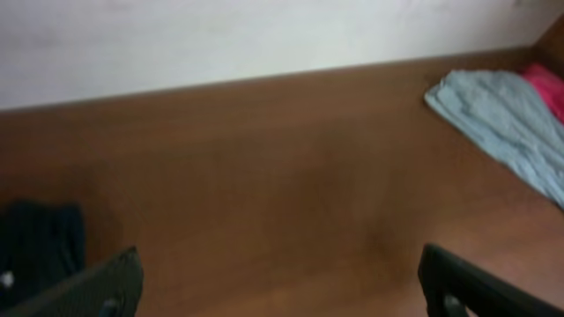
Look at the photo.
> For alignment with the navy garment at (x=41, y=229), would you move the gripper left or right? Use a full sentence.
The lateral correction needed for the navy garment at (x=41, y=229) is to the left.
> How far in the gripper's pointing direction does the navy garment at (x=41, y=229) lie beyond the fingertips (cm)? Use a full sentence.
In the pointing direction, the distance still to close between the jaws and the navy garment at (x=41, y=229) is 19 cm.
